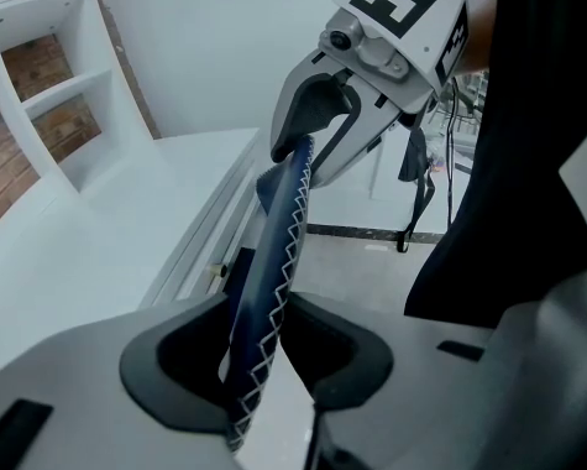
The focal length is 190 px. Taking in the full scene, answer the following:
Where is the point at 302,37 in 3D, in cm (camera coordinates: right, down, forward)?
(6.5, -60.8, 39.9)

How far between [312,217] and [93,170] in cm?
97.6

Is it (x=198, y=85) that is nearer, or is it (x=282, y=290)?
(x=282, y=290)

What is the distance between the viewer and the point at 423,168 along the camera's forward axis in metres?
0.734

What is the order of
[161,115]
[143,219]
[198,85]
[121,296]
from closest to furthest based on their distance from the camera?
1. [121,296]
2. [143,219]
3. [198,85]
4. [161,115]

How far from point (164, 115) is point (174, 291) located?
0.912m

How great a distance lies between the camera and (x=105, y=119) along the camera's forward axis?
326 mm

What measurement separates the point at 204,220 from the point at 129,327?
20.1cm

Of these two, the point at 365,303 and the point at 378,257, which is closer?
the point at 365,303

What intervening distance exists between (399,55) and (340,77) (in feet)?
0.170

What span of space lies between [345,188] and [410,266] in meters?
0.564

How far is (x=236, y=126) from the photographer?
2.231 ft

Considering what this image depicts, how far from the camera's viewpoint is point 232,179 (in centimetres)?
29.8

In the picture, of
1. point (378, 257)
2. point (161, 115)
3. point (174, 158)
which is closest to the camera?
point (174, 158)

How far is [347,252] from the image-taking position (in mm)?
1041

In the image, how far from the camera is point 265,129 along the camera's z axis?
2.233 ft

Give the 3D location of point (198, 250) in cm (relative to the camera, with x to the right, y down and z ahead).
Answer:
(-12.8, 2.4, 23.3)

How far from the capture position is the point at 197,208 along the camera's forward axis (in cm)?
22.0

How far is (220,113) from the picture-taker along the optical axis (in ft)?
2.073

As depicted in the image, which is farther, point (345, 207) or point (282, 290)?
point (345, 207)

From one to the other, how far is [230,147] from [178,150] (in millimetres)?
143

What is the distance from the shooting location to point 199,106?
0.610 meters

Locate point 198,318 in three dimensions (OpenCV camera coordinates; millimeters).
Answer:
(-41, 39, 74)
